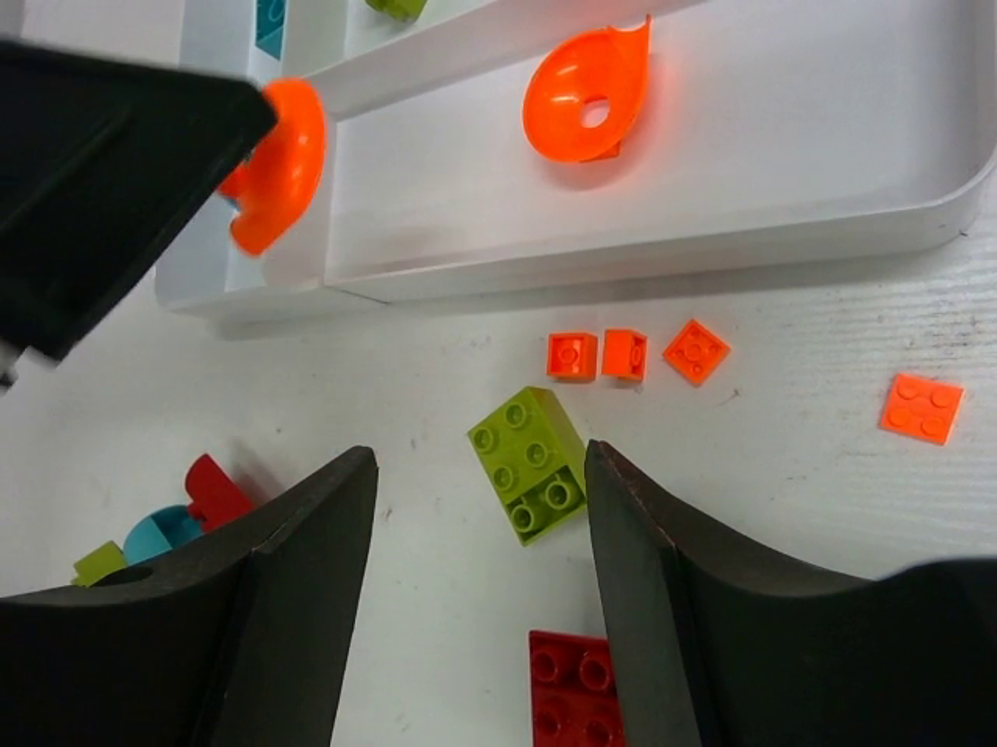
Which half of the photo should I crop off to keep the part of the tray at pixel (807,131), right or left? left
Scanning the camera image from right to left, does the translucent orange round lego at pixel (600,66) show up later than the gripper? no
